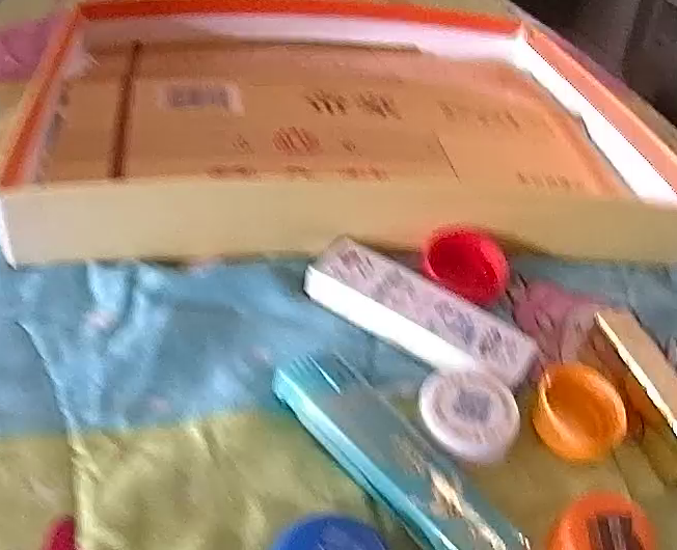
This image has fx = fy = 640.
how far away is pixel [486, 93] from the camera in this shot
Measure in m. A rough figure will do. The camera is 0.37 m from pixel [486, 93].
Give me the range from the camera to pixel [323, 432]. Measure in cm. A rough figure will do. About 17 cm.
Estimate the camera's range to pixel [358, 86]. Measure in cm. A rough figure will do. Roughly 34 cm from the viewpoint.
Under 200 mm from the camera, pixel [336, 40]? No
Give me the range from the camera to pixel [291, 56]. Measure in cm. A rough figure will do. Its depth is about 38 cm.
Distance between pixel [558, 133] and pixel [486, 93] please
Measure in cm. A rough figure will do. Looks like 5 cm.
